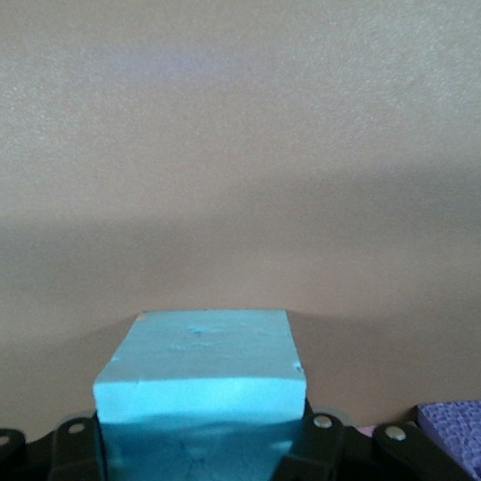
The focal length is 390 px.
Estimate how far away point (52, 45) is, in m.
0.145
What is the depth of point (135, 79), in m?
0.147
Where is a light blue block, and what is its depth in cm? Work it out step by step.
Pixel: (200, 390)
Edge pixels: (94, 395), (305, 395)
Apparent size = 305 − 94 = 211 px
Actual size ≈ 5.9 cm
Distance = focal length × actual size / apparent size = 390 × 5.9 / 211 = 10.9 cm
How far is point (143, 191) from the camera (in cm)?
15.7
